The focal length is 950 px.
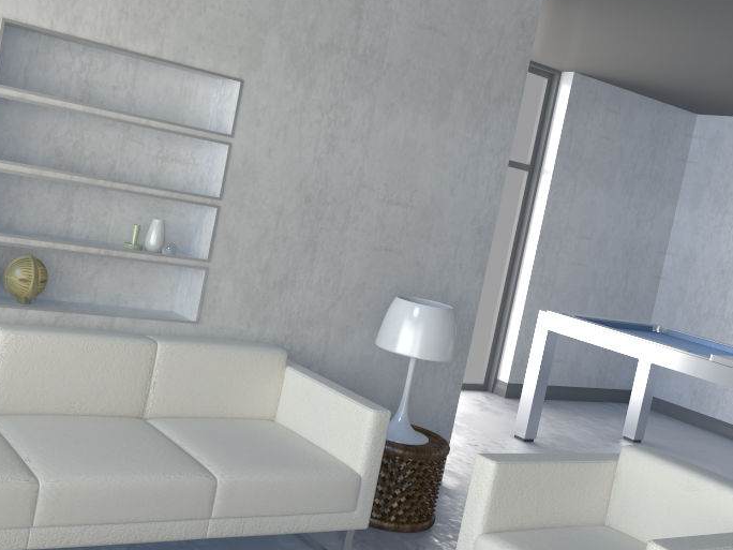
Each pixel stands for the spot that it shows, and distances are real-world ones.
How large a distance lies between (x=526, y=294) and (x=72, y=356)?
453 cm

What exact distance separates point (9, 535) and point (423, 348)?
70.5 inches

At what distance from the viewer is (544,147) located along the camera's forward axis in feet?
23.6

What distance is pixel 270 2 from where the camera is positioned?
147 inches

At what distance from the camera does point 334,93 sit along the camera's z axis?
3.97m

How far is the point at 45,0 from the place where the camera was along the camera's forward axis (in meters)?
3.23

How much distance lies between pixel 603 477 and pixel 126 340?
5.70 ft

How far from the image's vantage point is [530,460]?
121 inches

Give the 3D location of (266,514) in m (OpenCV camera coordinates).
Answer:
(-0.33, 0.79, 3.13)

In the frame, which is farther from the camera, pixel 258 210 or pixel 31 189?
pixel 258 210

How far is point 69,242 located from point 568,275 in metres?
4.81

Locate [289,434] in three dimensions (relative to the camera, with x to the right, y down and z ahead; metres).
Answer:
(-0.29, 0.61, 3.61)

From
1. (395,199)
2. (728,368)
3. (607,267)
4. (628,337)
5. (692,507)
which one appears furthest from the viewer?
(607,267)

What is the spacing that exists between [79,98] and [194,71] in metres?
0.46

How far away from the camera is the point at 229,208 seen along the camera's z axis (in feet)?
12.4

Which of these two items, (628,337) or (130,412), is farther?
(628,337)

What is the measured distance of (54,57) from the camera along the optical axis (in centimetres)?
349

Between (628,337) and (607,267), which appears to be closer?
(628,337)

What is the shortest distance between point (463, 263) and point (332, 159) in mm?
923

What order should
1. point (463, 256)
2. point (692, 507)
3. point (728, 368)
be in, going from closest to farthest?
point (692, 507) < point (463, 256) < point (728, 368)

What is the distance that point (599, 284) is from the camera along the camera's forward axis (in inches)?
302

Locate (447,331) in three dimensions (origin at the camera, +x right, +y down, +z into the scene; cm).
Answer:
(33, 23, 392)

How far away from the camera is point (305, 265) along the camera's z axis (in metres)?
4.05
